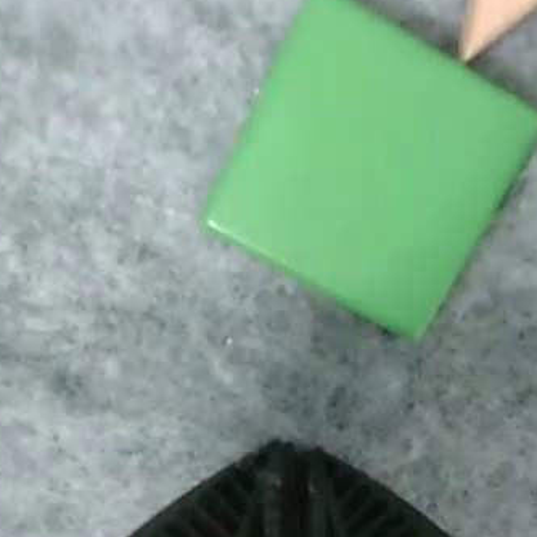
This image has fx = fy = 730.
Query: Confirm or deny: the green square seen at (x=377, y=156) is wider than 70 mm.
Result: no
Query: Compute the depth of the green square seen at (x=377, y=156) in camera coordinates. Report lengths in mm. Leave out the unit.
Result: 96
